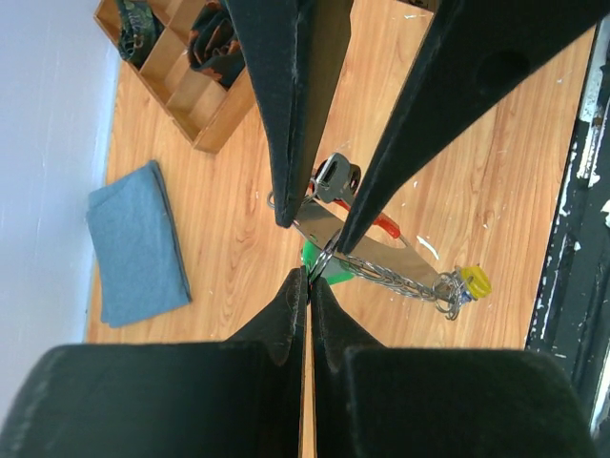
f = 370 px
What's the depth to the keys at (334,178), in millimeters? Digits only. 163
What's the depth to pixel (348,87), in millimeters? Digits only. 456
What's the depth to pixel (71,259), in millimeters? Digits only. 688
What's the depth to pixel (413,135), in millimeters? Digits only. 79
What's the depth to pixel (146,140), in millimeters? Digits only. 632
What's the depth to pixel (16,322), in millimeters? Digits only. 627
